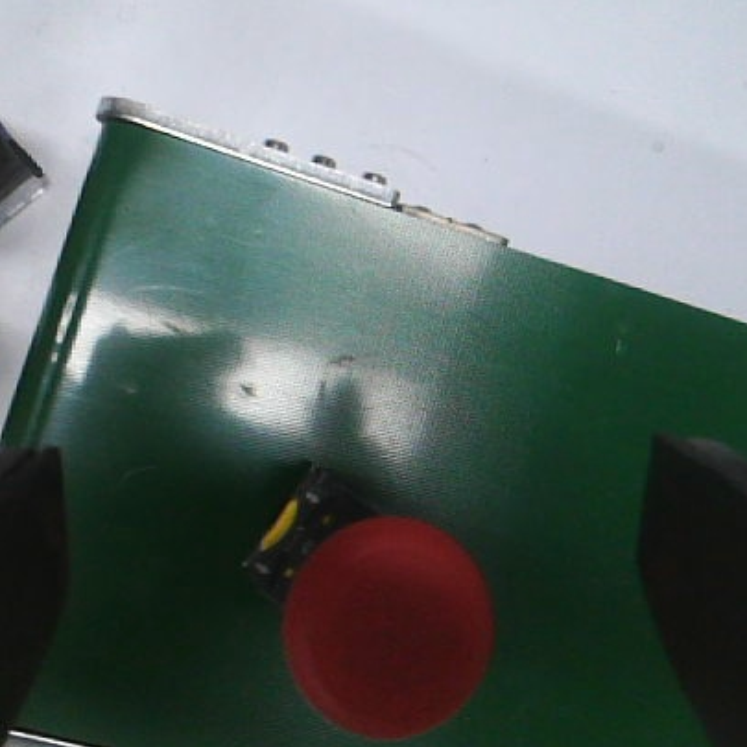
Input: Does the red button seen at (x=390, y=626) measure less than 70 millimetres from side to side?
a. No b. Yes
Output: b
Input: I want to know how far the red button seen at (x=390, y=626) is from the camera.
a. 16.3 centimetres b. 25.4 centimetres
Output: a
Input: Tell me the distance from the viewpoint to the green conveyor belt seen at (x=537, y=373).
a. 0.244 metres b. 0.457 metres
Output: a
